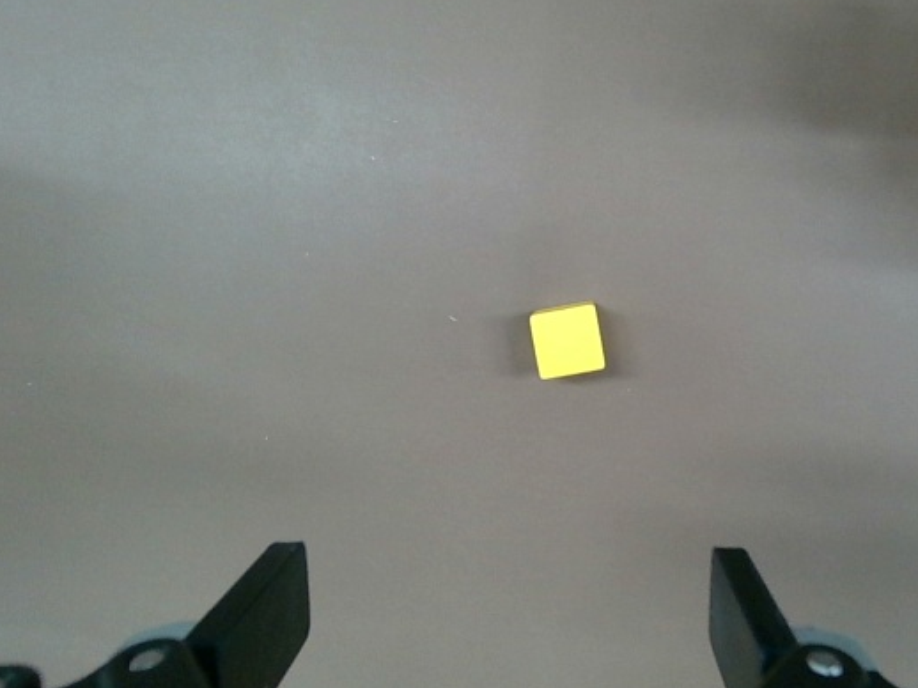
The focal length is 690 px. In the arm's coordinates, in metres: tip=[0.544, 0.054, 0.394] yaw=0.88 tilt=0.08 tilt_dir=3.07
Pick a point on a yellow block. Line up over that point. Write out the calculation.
Yellow block: at (566, 330)
Spot straight below the gripper: (564, 372)
Offset right in the image ≈ 0.002 m
Offset up in the image ≈ 0.031 m
Image right, in the arm's axes = (cos(yaw), sin(yaw)) = (cos(0.88), sin(0.88)) = (0.637, 0.771)
Image up, in the arm's axes = (-sin(yaw), cos(yaw)) = (-0.771, 0.637)
Move = offset right · image right + offset up · image up = 0.002 · (0.637, 0.771) + 0.031 · (-0.771, 0.637) = (-0.023, 0.021) m
Target = tip + move = (0.544, 0.054) + (-0.023, 0.021) = (0.521, 0.075) m
Distance to move = √((-0.023)² + 0.021²) = 0.031 m
Lined up before moving (within 0.02 m)? 0.031 ≥ 0.02, so no
